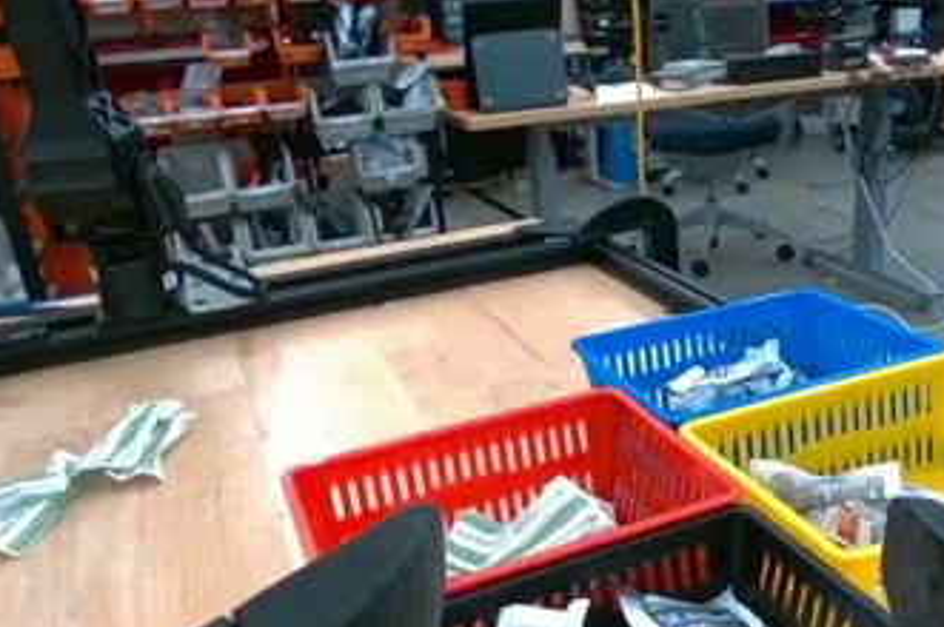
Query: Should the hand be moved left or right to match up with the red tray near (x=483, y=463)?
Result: Left.
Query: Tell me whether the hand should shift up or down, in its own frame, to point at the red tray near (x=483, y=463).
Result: Down.
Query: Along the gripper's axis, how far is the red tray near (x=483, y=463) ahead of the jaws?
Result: 10.7in.
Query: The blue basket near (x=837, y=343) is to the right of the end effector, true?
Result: Yes.
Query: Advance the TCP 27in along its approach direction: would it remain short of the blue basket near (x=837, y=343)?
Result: No.
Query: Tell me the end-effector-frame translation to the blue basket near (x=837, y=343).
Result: 5.2in to the right, 4.0in down and 15.1in forward.
